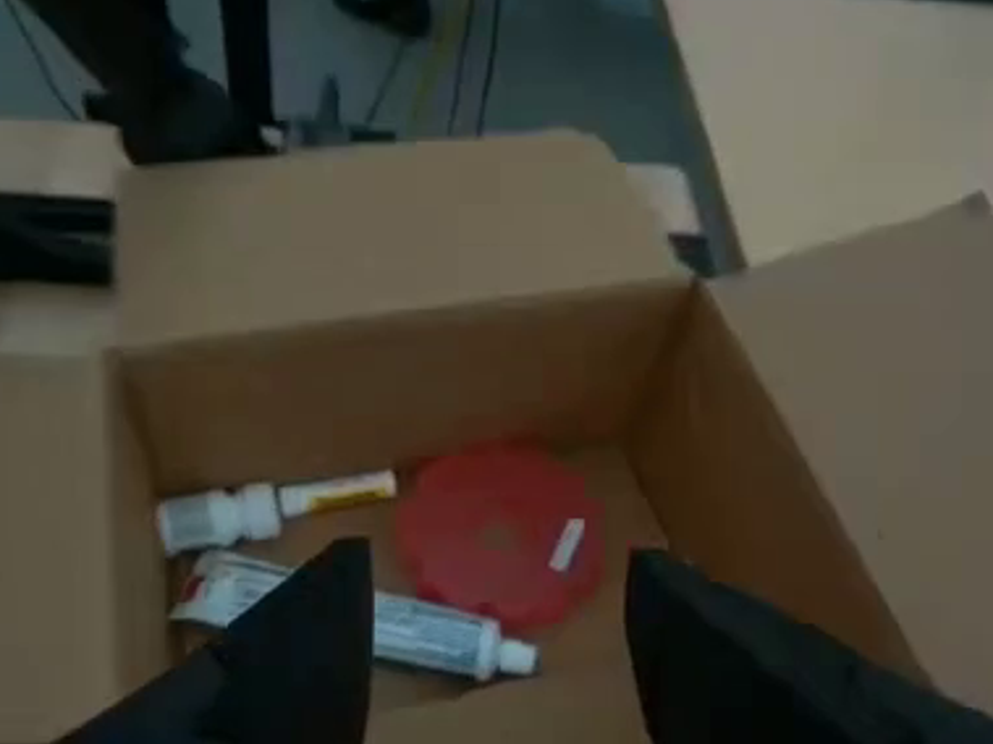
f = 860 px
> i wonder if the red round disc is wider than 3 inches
Yes.
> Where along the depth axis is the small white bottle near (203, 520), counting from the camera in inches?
About 19.7 inches.
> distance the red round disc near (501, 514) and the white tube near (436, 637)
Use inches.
About 3.7 inches.
